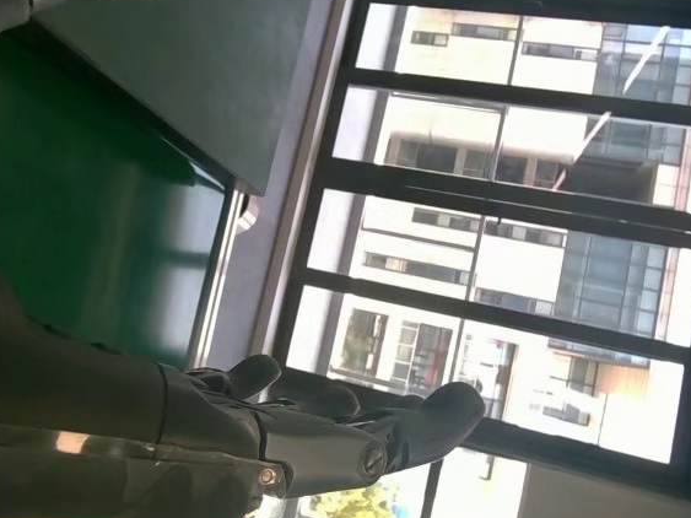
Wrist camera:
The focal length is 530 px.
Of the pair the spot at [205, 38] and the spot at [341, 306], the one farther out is the spot at [341, 306].
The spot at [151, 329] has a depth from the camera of 0.70 m.
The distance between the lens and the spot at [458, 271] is 2.73 m.
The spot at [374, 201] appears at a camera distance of 2.92 m.
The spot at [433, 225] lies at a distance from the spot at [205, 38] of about 2.32 m.
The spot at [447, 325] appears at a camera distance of 2.68 m.
